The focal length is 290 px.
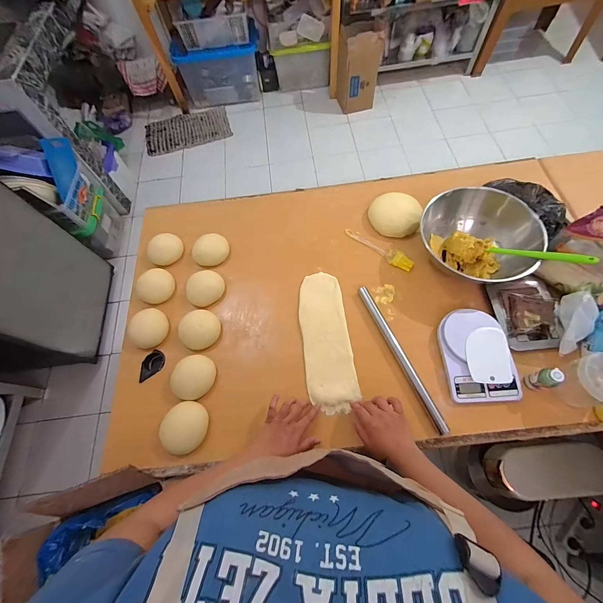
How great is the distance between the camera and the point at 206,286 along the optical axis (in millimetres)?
746

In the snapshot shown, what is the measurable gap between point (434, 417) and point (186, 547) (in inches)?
20.43

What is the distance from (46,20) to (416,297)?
2052mm

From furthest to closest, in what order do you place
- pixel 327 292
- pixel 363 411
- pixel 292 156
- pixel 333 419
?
pixel 292 156 → pixel 327 292 → pixel 333 419 → pixel 363 411

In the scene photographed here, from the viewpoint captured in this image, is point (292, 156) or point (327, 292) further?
point (292, 156)

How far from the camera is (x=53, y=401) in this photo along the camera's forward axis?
4.684ft

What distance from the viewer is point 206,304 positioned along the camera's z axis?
2.430 feet

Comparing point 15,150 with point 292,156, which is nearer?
point 15,150

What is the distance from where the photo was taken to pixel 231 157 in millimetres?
2005

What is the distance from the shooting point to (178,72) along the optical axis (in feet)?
6.721

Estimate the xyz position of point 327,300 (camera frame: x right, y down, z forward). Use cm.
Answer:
(6.4, -0.2, 73.7)

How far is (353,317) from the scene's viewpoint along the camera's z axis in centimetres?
71.1

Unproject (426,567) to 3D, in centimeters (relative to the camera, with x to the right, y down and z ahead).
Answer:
(8.5, 18.1, 19.9)

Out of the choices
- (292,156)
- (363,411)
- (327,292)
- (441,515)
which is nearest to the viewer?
(441,515)

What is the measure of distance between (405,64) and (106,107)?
2148mm

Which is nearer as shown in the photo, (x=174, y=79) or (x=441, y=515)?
(x=441, y=515)

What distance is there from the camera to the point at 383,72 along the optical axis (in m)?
2.134

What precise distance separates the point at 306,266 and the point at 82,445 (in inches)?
52.73

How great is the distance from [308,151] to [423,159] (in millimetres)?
783

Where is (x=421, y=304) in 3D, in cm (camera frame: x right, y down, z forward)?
(29.3, 0.8, 71.7)

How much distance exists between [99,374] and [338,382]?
53.39 inches

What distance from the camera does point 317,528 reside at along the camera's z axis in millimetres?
232

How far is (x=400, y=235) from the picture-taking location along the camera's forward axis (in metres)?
0.782
